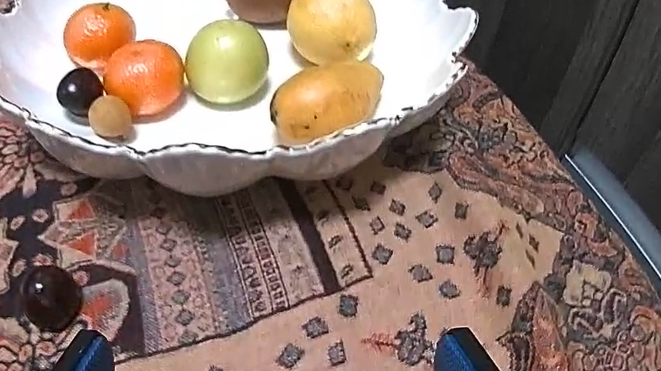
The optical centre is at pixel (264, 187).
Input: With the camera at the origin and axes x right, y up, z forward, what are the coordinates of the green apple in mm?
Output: (-25, 73, 252)
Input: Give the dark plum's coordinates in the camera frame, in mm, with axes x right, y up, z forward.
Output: (-91, -39, 185)
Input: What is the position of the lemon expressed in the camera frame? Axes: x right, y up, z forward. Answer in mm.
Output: (32, 101, 265)
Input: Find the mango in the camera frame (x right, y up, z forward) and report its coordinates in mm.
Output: (24, 44, 216)
